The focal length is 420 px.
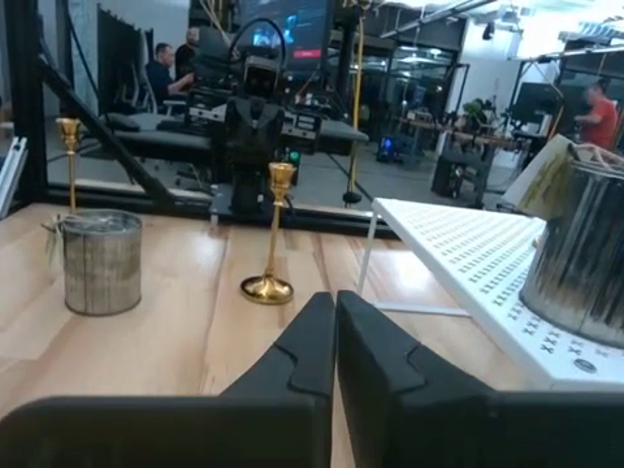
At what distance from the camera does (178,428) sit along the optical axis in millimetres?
35

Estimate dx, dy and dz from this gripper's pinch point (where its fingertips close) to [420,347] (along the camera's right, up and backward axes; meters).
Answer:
(0.013, -0.001, 0.035)

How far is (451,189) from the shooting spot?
480.5 centimetres

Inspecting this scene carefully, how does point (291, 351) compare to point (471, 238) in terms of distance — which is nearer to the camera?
point (291, 351)

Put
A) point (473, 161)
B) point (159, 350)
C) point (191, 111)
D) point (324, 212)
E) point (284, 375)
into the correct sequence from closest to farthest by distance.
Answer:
point (284, 375)
point (159, 350)
point (191, 111)
point (324, 212)
point (473, 161)

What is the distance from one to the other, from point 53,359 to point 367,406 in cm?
36.7

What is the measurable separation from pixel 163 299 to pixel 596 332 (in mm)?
400

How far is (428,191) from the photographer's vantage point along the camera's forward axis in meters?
4.802

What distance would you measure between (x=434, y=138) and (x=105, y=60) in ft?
12.426

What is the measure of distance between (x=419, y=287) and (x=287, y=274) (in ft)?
0.623

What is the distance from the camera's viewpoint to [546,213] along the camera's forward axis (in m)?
0.277

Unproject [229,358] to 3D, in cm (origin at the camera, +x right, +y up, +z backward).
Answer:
(-7.7, -11.6, -39.1)

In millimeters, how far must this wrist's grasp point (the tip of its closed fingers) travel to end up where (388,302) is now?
460

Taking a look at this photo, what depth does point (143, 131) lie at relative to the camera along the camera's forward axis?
114.5 cm

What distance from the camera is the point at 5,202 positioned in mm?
621

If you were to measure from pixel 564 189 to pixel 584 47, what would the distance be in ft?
18.214

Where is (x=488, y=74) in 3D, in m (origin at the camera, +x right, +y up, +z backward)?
(2.022, 1.830, -4.935)

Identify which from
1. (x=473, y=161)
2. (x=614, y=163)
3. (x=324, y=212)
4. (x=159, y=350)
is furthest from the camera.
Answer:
(x=473, y=161)

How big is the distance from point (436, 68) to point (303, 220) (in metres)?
4.917

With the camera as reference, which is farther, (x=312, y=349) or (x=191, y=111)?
(x=191, y=111)

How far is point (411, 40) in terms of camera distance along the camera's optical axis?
16.583ft

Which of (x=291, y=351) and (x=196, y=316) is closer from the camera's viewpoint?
(x=291, y=351)

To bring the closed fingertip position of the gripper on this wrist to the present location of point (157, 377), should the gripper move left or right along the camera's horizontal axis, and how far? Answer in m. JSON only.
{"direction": "left", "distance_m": 0.137}

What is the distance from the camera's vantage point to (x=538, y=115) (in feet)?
14.143

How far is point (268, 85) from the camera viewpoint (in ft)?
1.873

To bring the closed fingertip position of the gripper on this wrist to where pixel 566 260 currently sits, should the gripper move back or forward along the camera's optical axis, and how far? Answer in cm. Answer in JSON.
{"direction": "forward", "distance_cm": 13.7}

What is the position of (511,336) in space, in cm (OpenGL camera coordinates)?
(10.9, -5.6, -23.5)
